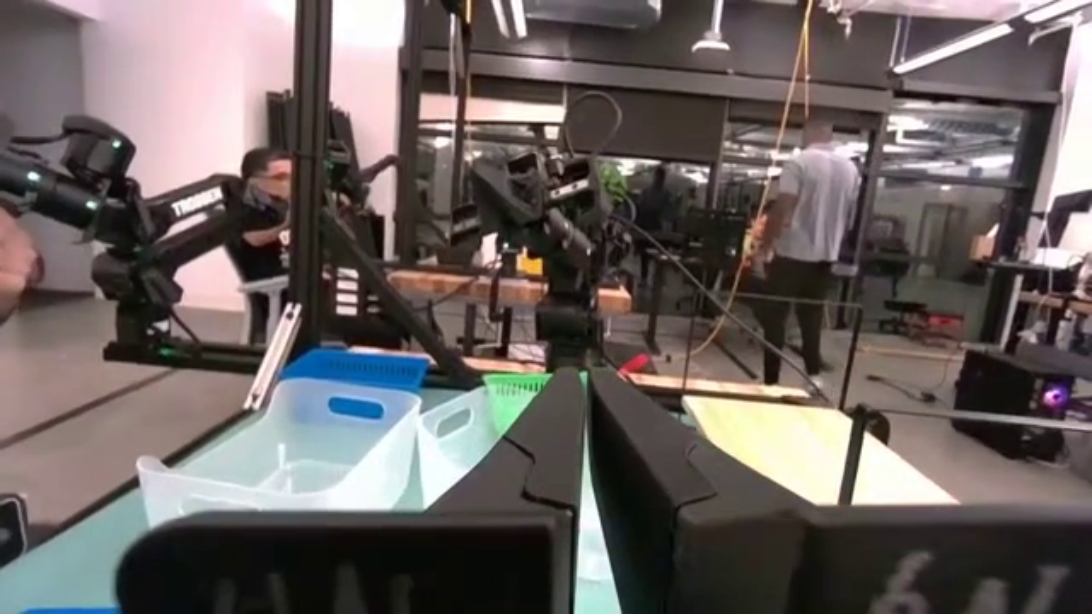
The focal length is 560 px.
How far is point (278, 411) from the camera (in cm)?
51.2
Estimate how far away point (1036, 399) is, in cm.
267.9
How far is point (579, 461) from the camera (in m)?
0.07
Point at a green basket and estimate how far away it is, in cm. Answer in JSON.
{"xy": [514, 389], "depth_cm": 65.0}
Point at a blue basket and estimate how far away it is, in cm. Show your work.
Pixel: (369, 369)
Edges: (293, 362), (424, 376)
Apparent size = √((424 − 293)² + (376 − 362)²) = 132 px
True size ≈ 15.0 cm
Depth = focal length × true size ÷ apparent size = 560 × 15.0 ÷ 132 = 63.6 cm
